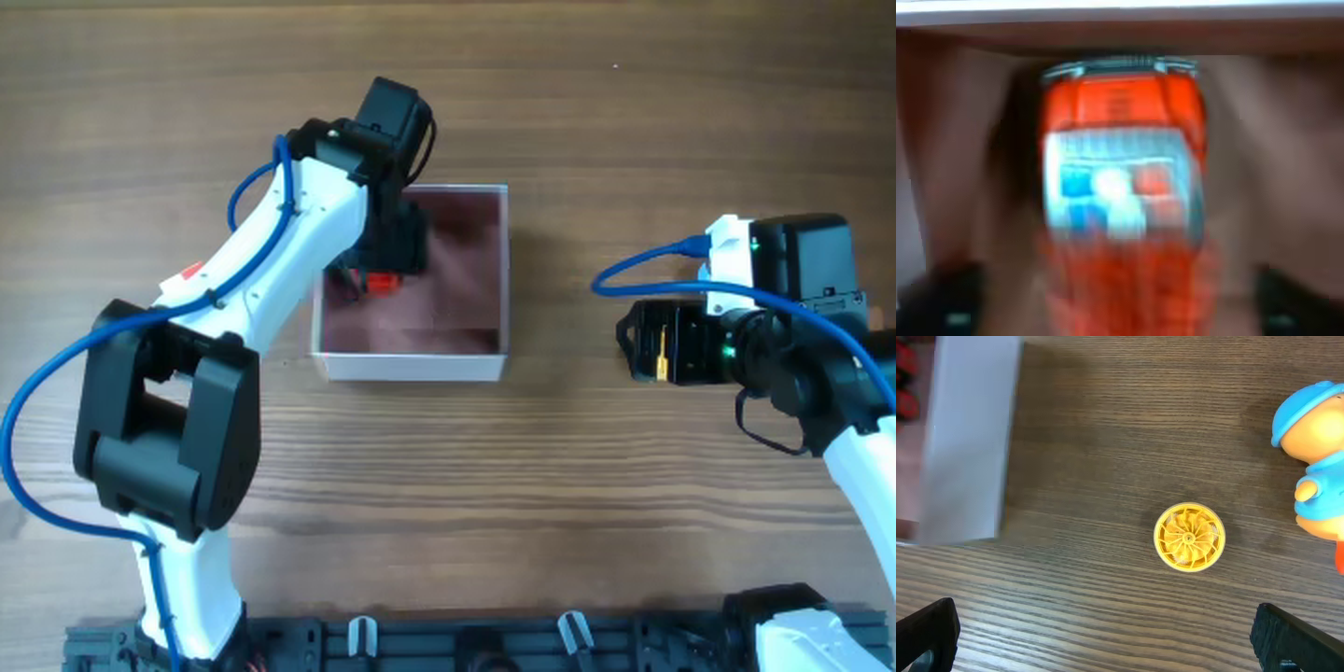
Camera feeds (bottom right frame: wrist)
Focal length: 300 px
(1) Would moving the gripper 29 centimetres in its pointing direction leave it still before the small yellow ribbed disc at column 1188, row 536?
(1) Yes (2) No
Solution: 2
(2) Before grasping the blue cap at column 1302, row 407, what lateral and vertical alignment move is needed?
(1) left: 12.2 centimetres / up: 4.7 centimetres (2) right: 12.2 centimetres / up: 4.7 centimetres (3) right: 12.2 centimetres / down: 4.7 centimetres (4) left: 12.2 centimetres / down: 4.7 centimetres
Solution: 2
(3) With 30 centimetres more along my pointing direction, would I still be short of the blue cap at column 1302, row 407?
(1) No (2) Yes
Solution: 1
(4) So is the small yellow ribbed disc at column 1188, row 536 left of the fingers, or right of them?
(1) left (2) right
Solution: 2
